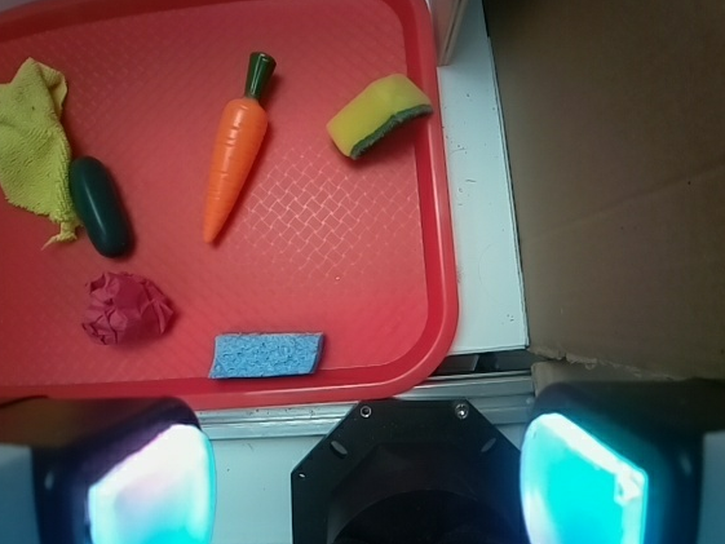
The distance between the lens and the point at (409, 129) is 290 mm.
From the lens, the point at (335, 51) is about 294 mm away.
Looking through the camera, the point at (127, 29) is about 296 mm away.
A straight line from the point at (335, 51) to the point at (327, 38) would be 12 mm long.
